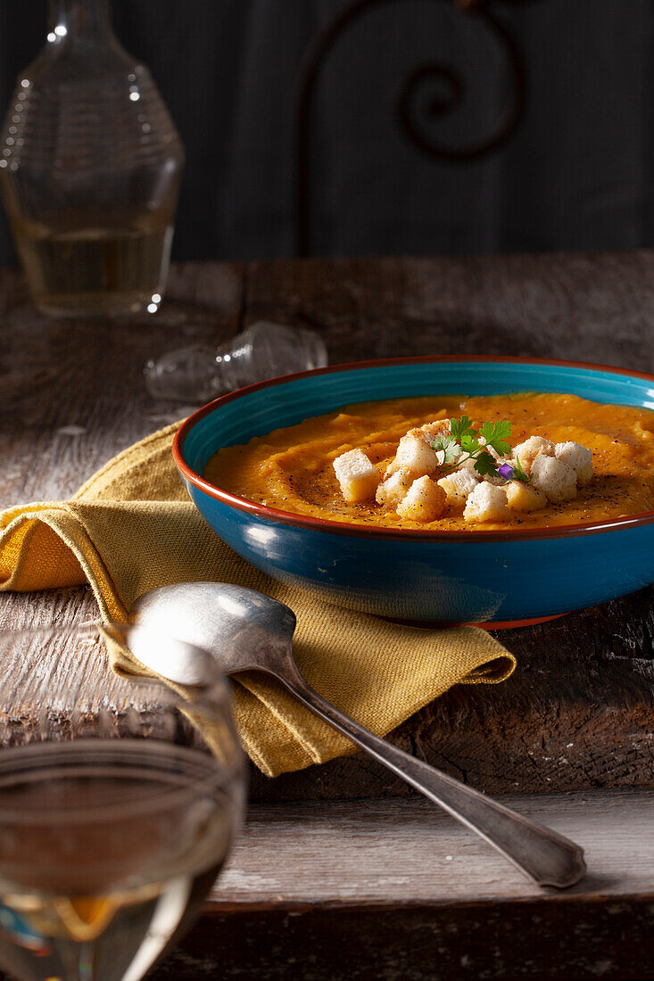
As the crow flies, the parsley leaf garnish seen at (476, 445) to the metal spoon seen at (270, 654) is 12cm.
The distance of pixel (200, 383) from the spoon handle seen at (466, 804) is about 46cm.
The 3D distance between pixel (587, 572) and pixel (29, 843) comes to 25cm.
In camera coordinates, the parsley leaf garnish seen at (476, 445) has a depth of 68cm.
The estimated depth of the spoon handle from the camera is 56cm.
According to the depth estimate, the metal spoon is 62cm from the camera.
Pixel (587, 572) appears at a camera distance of 63cm.
